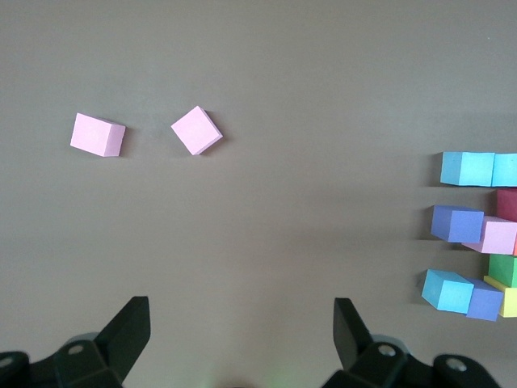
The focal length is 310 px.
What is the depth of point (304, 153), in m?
0.613
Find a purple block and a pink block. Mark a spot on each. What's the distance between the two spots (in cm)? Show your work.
Purple block: at (487, 298), depth: about 59.4 cm
Pink block: at (195, 128), depth: about 54.6 cm
Difference in the image plane: about 63.2 cm
Depth difference = 59.4 - 54.6 = 4.8 cm
Distance = sqrt(difference in the image plane^2 + depth difference^2) = sqrt(63.2^2 + 4.8^2) = 63.4 cm
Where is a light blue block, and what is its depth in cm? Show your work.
Pixel: (464, 169)
Edge pixels: (467, 185), (468, 152)
Apparent span = sqrt((468 - 467)^2 + (185 - 152)^2) = 33 px
Actual span: about 5.9 cm
Depth = focal length * actual span / apparent span = 310 * 5.9 / 33 = 55.4 cm
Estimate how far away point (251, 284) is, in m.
0.653
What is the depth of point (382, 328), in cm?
67.0
